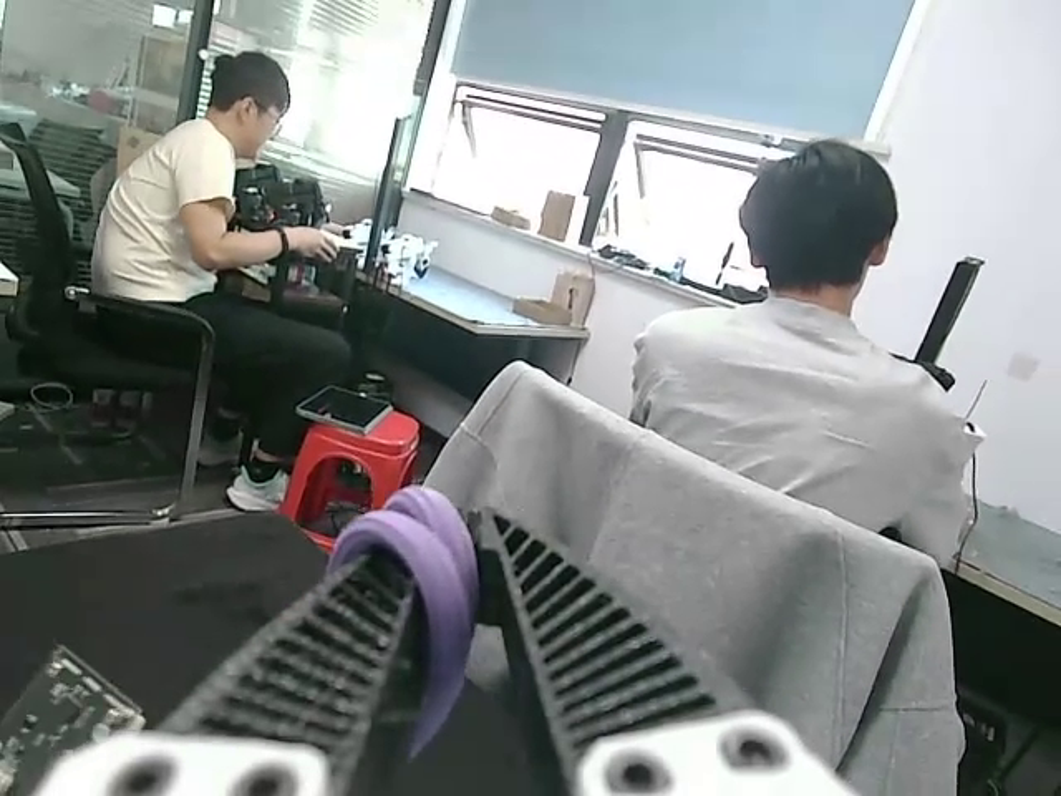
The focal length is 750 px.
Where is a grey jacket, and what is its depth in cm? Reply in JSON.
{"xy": [826, 617], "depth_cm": 62.1}
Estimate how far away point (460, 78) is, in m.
3.018
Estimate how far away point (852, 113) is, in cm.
199.5
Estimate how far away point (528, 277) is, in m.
2.777
